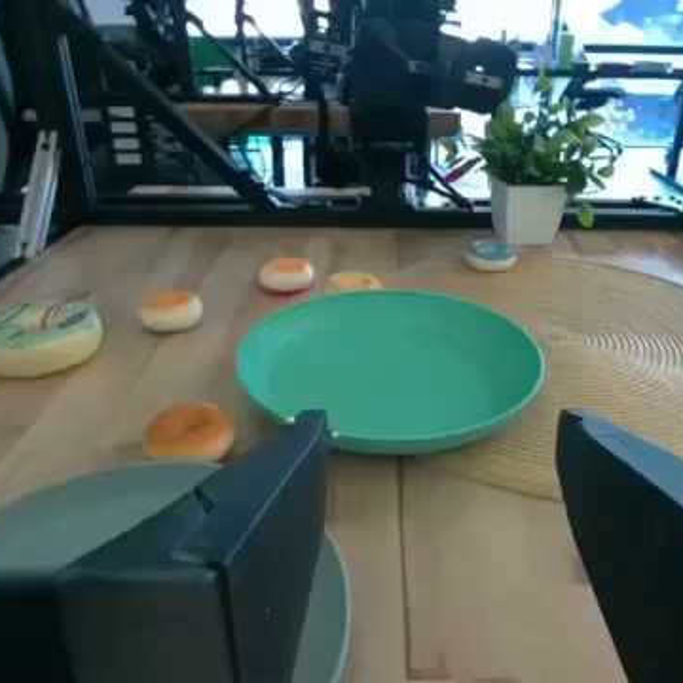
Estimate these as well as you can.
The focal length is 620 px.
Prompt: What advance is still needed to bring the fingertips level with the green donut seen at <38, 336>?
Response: 0.297 meters

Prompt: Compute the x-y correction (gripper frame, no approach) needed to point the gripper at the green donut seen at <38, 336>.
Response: 0.255 meters left, 0.088 meters down

